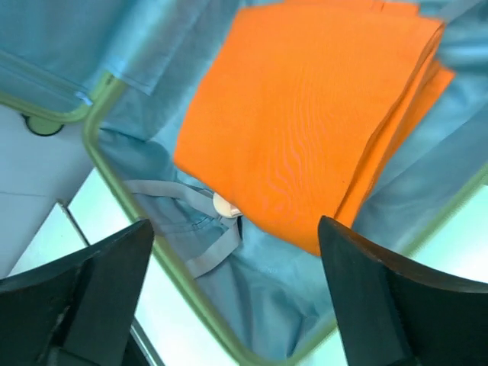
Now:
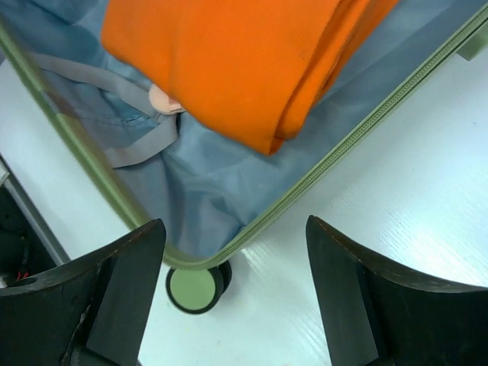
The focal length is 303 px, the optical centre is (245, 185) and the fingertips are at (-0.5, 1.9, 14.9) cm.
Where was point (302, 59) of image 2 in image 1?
[343, 182]
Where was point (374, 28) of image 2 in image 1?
[402, 141]
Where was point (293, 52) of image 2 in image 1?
[335, 176]
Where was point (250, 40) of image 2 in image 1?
[297, 163]
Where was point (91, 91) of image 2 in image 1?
[167, 202]
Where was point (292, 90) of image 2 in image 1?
[336, 207]
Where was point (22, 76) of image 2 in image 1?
[121, 204]
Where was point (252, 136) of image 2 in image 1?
[306, 242]
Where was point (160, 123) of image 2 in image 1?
[224, 225]
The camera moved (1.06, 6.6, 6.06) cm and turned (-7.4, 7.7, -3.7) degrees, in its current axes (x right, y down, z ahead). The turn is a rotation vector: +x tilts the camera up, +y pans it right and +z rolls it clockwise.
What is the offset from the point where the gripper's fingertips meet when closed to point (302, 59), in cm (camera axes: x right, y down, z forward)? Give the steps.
Match in image 1: (343, 182)
Lens distortion: small
Without the rotation = (343, 182) rotated by (7.4, -7.7, 3.7) degrees = (301, 148)
Shift in y = 148 - 59 = 89 px
Pixels from centre = 148 - 185 = -37 px
Depth = (focal length * move down - pixels from centre * move ahead) / shift = (303 * 6.6 - (-37) * 6.06) / 89 = (1999.8 - (-224.22)) / 89 = 2224.02 / 89 = 25.0 cm
Right of the camera = (x - centre x) * depth / focal length = (302 - 245) * 25.0 / 303 = 4.7 cm
Down from the camera = (y - centre y) * depth / focal length = (59 - 185) * 25.0 / 303 = -10.4 cm
Offset = (right, down, depth) - fingertips = (4.7, -10.4, 25.0) - (-0.5, 1.9, 14.9) = (5.2, -12.3, 10.1) cm
Would the fingertips close on that exact spot? no
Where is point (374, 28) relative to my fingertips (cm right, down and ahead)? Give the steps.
Match in image 1: (402, 141)
Lens distortion: small
Without the rotation = (402, 141) rotated by (7.4, -7.7, 3.7) degrees = (360, 113)
Shift in y = 113 - 28 = 85 px
Pixels from centre = 113 - 185 = -72 px
Depth = (focal length * move down - pixels from centre * move ahead) / shift = (303 * 6.6 - (-72) * 6.06) / 85 = (1999.8 - (-436.32)) / 85 = 2436.12 / 85 = 28.7 cm
Right of the camera ~ 12.4 cm
Down from the camera ~ -15.1 cm
Offset = (right, down, depth) - fingertips = (12.4, -15.1, 28.7) - (-0.5, 1.9, 14.9) = (12.9, -17.0, 13.8) cm
Would the fingertips close on that exact spot? no
